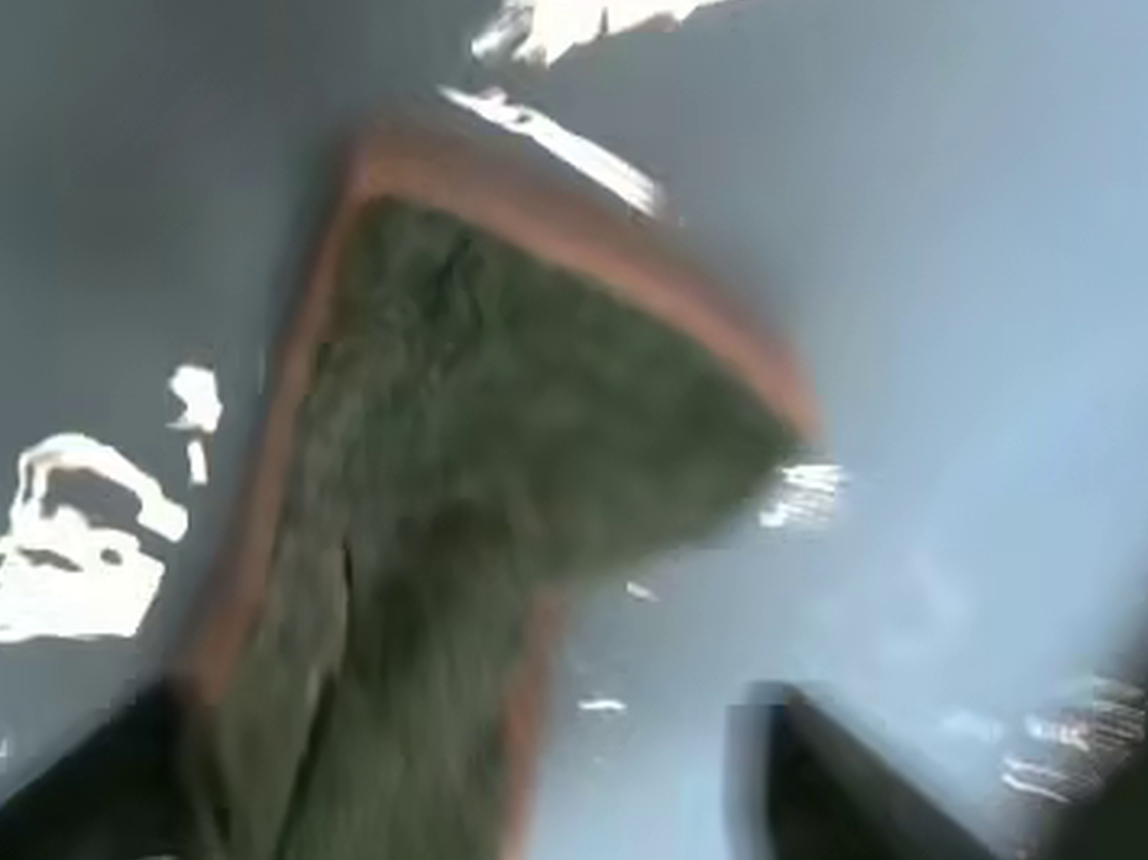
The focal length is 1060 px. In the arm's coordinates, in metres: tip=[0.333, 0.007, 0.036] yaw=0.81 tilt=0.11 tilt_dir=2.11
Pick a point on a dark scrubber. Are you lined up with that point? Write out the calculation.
Dark scrubber: at (541, 408)
Going straight down, the gripper lands at: (462, 634)
Offset right in the image ≈ 0.008 m
Offset up in the image ≈ 0.023 m
Image right, in the arm's axes = (cos(yaw), sin(yaw)) = (cos(0.81), sin(0.81)) = (0.689, 0.724)
Image up, in the arm's axes = (-sin(yaw), cos(yaw)) = (-0.724, 0.689)
Move = offset right × image right + offset up × image up = 0.008 × (0.689, 0.724) + 0.023 × (-0.724, 0.689) = (-0.011, 0.022) m
New position = tip + move = (0.333, 0.007) + (-0.011, 0.022) = (0.322, 0.029) m
Distance to move = √((-0.011)² + 0.022²) = 0.025 m
Lined up (within 0.02 m)? 0.025 ≥ 0.02, so no
